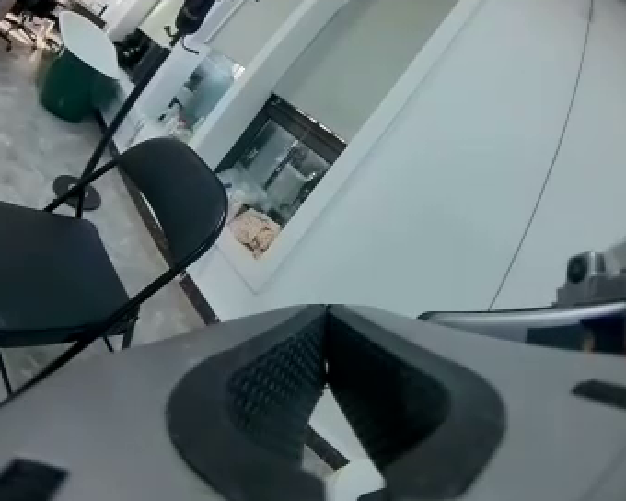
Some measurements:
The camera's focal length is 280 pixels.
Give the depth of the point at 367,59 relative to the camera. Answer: Along the camera's viewing axis, the point at 367,59 is 1.316 meters out.
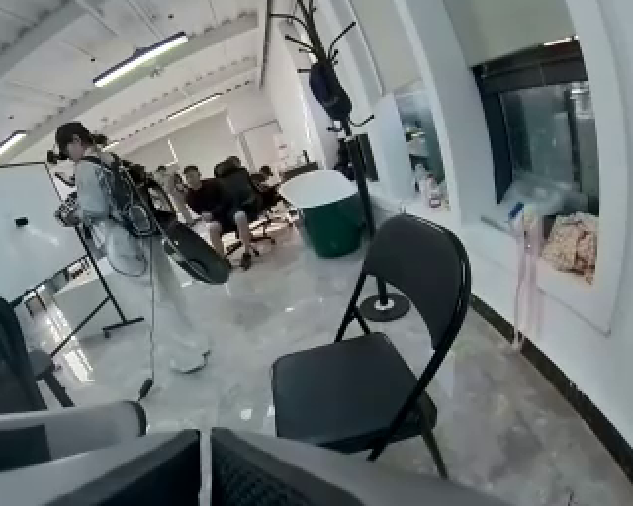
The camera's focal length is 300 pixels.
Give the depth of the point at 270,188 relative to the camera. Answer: Along the camera's viewing axis, the point at 270,188 is 4.311 meters out.
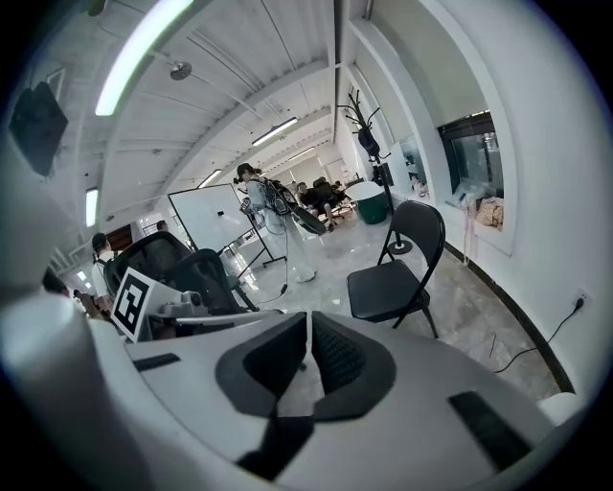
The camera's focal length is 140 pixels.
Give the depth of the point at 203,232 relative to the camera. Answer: Along the camera's viewing axis, the point at 203,232 is 1.664 meters out.
